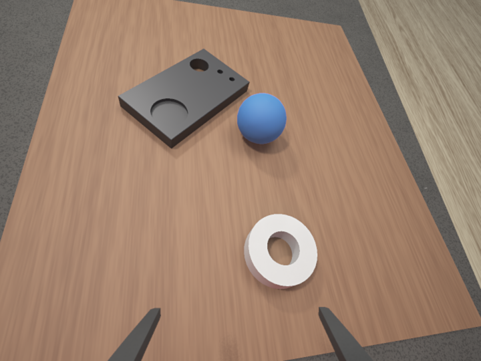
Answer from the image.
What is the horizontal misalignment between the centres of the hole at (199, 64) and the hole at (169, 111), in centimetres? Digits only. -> 9.1
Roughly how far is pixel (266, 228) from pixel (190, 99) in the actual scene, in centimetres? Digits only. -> 17.6
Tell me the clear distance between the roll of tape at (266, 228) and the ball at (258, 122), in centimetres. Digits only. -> 8.5
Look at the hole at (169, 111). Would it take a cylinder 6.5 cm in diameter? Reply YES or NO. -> NO.
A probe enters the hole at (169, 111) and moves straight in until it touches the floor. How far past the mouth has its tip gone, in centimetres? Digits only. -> 0.5
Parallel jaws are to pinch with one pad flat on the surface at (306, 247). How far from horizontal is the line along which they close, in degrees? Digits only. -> 90
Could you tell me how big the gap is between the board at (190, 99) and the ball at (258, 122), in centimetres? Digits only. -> 2.7
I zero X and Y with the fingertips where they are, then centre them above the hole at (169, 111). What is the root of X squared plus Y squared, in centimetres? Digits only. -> 21.5
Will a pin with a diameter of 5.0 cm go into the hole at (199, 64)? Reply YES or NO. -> NO.
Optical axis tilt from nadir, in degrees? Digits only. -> 32
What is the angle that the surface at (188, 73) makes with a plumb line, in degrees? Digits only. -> 90
